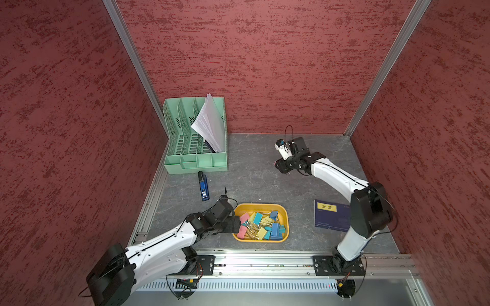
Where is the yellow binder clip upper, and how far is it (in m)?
(260, 234), 0.804 m
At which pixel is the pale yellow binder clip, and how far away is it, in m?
(266, 221), 0.847 m
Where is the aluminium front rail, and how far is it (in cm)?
(293, 265), 76.9 cm
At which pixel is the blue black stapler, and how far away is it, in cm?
(203, 180), 97.8 cm
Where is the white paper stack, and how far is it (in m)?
(209, 123), 0.956 m
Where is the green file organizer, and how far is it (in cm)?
(185, 145), 111.1 cm
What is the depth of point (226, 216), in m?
0.673
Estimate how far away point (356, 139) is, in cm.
119.3
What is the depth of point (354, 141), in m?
1.206
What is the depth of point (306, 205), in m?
0.926
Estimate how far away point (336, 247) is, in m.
0.668
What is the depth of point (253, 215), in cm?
86.4
